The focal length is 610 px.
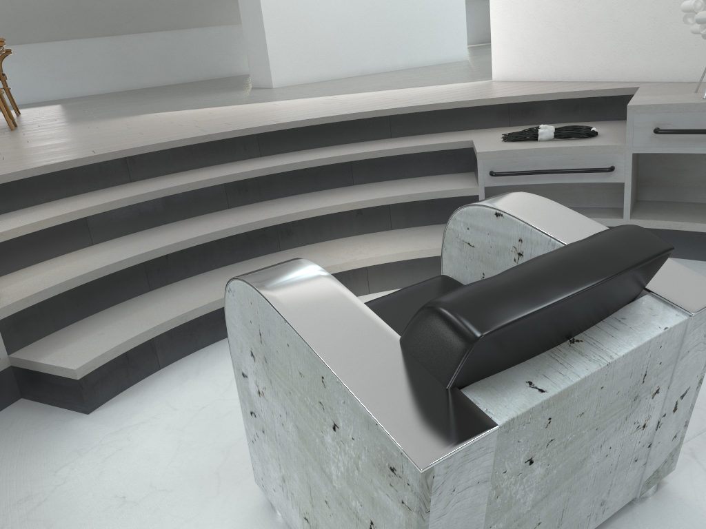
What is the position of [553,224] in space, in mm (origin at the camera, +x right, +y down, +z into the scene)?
(475, -52, 1449)

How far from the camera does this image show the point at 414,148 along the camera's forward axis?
129 inches

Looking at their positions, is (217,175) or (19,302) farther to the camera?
(217,175)

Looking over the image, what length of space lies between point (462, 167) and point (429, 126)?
42cm

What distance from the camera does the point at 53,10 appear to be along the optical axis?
9.38 metres

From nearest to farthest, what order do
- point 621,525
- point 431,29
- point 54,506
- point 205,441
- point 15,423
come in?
point 621,525
point 54,506
point 205,441
point 15,423
point 431,29

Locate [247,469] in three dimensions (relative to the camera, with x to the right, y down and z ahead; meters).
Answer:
(-0.29, 0.62, 1.70)

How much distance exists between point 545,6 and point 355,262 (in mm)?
2365

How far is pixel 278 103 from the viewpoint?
4706mm

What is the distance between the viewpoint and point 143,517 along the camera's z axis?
61.5 inches

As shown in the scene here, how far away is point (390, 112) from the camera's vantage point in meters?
3.56

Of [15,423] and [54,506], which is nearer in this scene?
[54,506]

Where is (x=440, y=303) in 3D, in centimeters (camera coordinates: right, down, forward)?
(13, 9, 94)

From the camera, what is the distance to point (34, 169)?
2.85 m

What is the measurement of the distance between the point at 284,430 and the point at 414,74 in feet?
17.8

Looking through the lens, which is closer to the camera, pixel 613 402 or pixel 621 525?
pixel 613 402

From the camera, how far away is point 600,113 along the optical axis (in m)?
3.36

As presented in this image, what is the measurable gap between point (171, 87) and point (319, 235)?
25.9 feet

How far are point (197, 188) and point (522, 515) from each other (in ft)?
7.69

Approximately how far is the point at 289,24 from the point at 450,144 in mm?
3955

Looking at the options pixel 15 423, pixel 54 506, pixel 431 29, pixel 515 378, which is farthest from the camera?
pixel 431 29

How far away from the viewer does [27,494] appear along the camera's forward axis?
5.58 ft

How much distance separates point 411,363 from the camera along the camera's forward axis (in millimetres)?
1012
